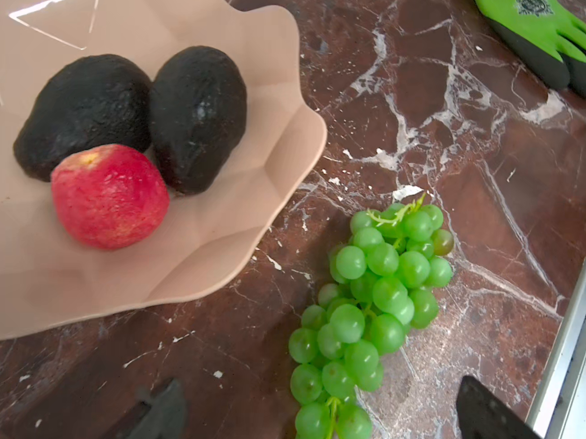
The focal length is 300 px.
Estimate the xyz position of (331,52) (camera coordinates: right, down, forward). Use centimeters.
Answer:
(4.0, -15.5, 30.0)

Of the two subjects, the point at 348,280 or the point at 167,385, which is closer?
the point at 167,385

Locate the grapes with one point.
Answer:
(367, 309)

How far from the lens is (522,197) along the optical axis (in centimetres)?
25.2

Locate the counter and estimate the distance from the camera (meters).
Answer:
[473, 163], 0.262 meters

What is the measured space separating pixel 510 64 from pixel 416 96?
129 mm

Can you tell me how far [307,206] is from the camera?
0.239 meters

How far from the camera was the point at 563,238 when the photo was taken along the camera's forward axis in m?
0.239

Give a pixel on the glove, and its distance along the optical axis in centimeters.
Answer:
(511,24), 31.5 centimeters

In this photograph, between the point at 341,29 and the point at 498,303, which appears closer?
the point at 498,303

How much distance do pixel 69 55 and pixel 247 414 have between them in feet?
0.884

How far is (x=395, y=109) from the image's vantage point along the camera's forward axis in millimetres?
279

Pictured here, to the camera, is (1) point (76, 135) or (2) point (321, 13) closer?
(1) point (76, 135)

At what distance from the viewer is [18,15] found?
22.6 centimetres

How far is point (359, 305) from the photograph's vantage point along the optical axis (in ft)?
0.600

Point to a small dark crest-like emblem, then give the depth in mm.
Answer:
[533, 4], 324 mm

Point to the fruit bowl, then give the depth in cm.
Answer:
(8, 289), 15.9 cm

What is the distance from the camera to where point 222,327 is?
0.670 ft

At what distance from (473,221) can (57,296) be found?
0.923ft

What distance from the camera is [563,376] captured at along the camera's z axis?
200 millimetres

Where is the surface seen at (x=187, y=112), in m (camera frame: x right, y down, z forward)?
(-0.063, -0.061, 0.192)

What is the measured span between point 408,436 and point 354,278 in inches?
4.10
